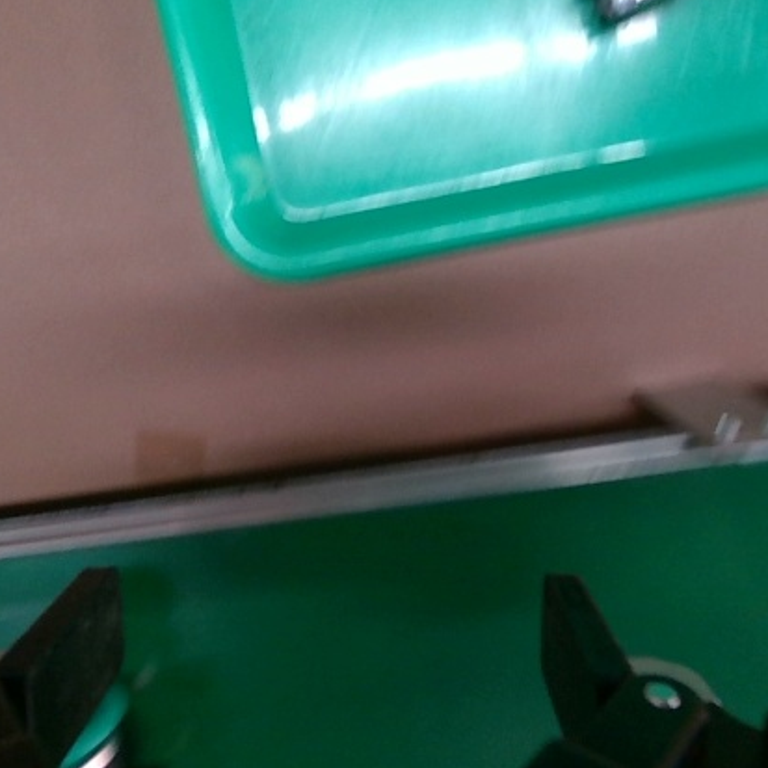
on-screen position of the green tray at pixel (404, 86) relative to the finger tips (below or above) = above
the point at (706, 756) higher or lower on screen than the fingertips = lower
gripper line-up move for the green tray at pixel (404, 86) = 1.9 centimetres to the right, 13.7 centimetres up
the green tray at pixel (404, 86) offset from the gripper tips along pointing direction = 11.8 centimetres
